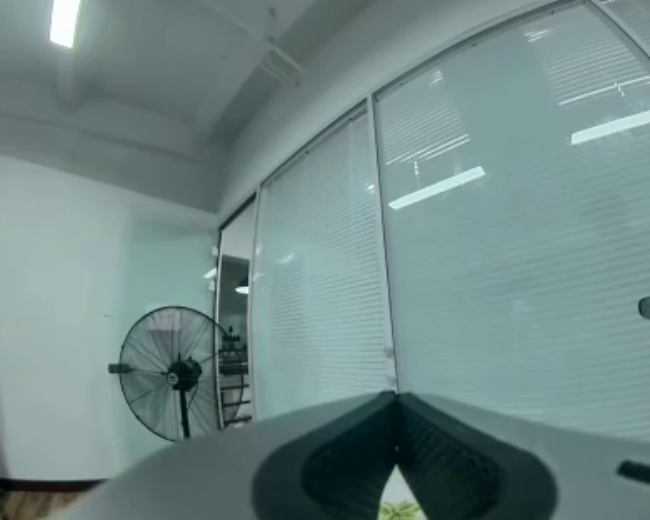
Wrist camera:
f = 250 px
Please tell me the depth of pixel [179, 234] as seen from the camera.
2.387 m.
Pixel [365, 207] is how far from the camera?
1.024 m.
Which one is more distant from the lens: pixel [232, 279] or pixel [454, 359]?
Pixel [232, 279].
